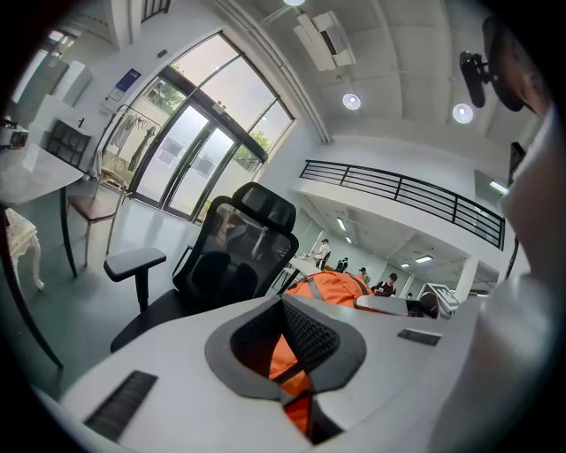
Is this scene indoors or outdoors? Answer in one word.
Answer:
Indoors
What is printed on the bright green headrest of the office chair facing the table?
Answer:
The office chair's headrest is black, not bright green, and no print can be made out on it.
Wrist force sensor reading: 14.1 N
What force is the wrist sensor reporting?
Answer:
14.1 N
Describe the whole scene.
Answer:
This is a wide, fisheye view of a bright, high-ceilinged room with white walls, tall glass doors and a balcony with a dark railing. A black mesh office chair stands by a pale table in the foreground, with something bright orange beyond it. Several people can be seen in the background under the balcony.
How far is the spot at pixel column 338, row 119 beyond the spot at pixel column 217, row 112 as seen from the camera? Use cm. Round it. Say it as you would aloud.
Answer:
one hundred eighty-three centimetres
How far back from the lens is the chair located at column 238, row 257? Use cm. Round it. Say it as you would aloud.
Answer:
sixty-six centimetres
